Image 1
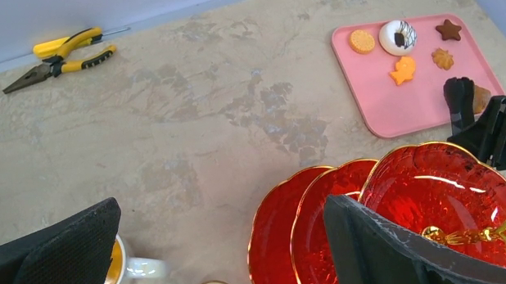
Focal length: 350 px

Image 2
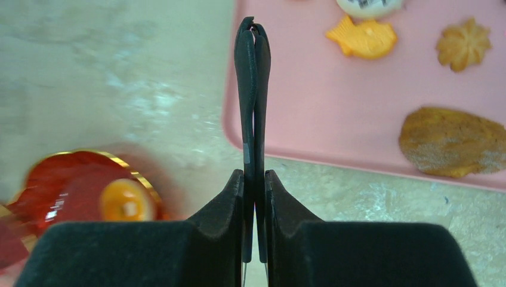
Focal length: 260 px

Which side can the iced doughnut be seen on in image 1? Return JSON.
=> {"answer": "right"}
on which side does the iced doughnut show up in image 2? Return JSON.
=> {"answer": "left"}
